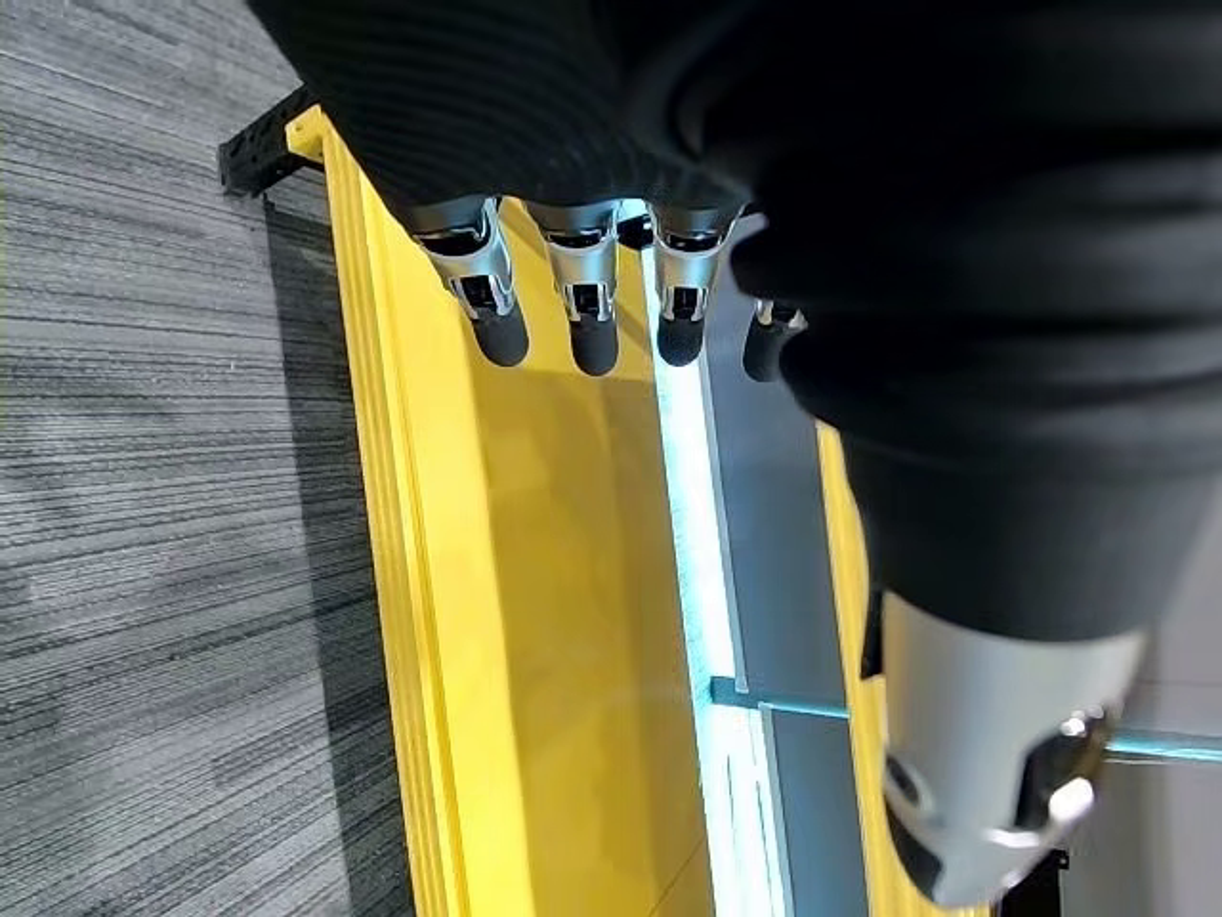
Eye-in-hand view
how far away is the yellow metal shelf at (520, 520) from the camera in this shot About 566 mm.
